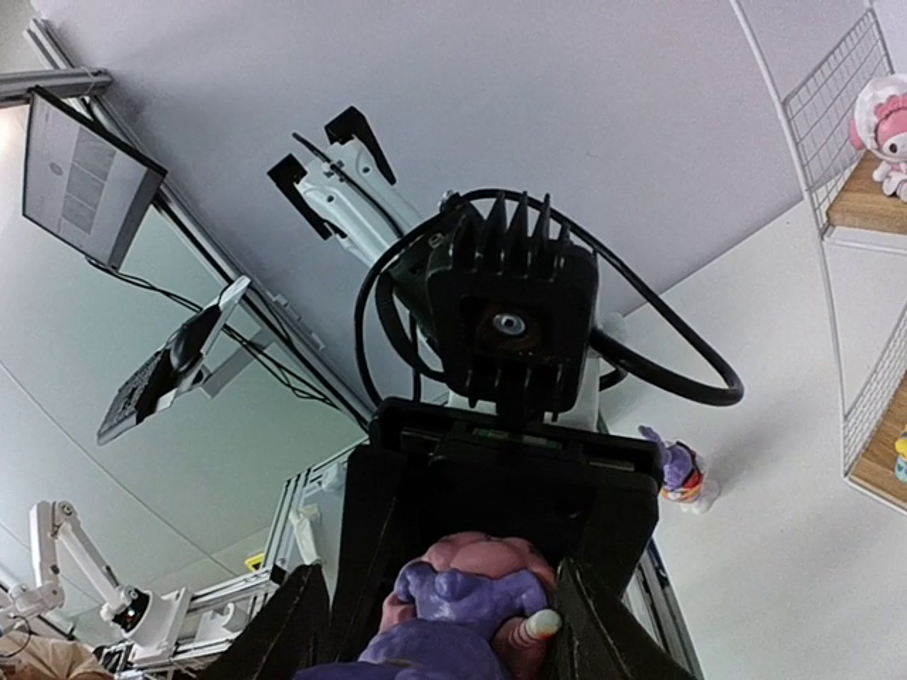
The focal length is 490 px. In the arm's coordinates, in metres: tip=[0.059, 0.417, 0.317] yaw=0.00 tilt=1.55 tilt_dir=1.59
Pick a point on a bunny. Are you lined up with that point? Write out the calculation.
Bunny: at (468, 595)
Going straight down, the gripper lands at: (501, 630)
Gap right in the image ≈ -0.005 m
Gap up in the image ≈ 0.010 m
Image right, in the arm's axes = (cos(yaw), sin(yaw)) = (cos(0.00), sin(0.00)) = (1.000, 0.000)
Image up, in the arm's axes = (-sin(yaw), cos(yaw)) = (0.000, 1.000)
Move = gap right * image right + gap up * image up = -0.005 * (1.000, 0.000) + 0.010 * (0.000, 1.000) = (-0.005, 0.010) m
Target = tip + move = (0.059, 0.417) + (-0.005, 0.010) = (0.054, 0.427) m
Length of the move = sqrt((-0.005)^2 + 0.010^2) = 0.011 m
Lined up (within 0.02 m)? 0.011 < 0.02, so yes
